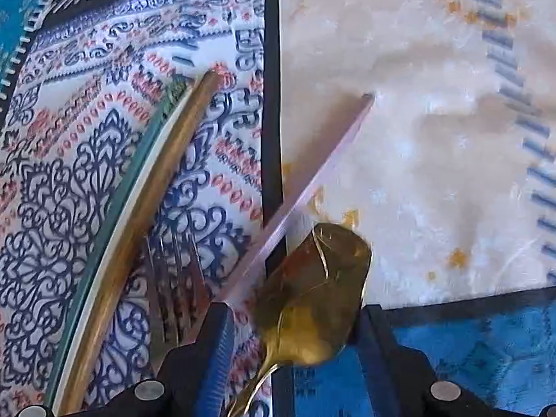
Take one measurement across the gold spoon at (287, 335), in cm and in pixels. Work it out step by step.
Physical span ≈ 2.6 cm
Endpoints: (255, 323), (335, 354)
Apparent span = √((335 − 255)² + (354 − 323)²) = 86 px
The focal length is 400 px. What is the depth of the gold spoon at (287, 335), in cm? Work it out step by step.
Distance = focal length × physical span ÷ apparent span = 400 × 2.6 ÷ 86 = 12.1 cm
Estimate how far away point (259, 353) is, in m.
0.126
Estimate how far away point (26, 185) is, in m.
0.167
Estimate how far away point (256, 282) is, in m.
0.130
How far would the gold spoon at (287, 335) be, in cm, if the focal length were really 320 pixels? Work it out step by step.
Distance = focal length × physical span ÷ apparent span = 320 × 2.6 ÷ 86 = 9.7 cm
